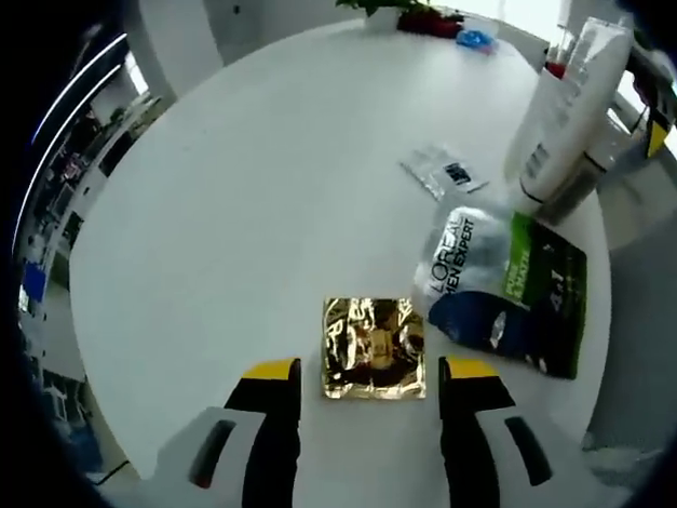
<question>Is the surface at column 512, row 293 less than 30 centimetres from the camera? Yes or no?</question>
<answer>Yes</answer>
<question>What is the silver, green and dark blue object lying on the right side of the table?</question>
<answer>It is a L'Oréal Men Expert packet.</answer>
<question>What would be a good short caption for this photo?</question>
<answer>Gripper reaching for a packet on a table</answer>
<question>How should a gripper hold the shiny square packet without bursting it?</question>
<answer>Gently, by its edges</answer>
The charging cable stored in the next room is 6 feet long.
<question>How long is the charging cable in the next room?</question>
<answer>The charging cable is 6 feet long.</answer>
<question>Tell me how far into the scene the white round table near column 265, row 179 sits, measured from the camera. In centimeters, please.</question>
<answer>About 21.0 centimetres</answer>
<question>Let me know the depth of the gold foil sachet near column 374, row 348. In centimeters, please.</question>
<answer>About 12.9 centimetres</answer>
<question>What's the depth to the surface at column 190, row 356 (centimeters)?</question>
<answer>About 14.5 centimetres</answer>
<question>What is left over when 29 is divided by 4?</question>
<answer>1</answer>
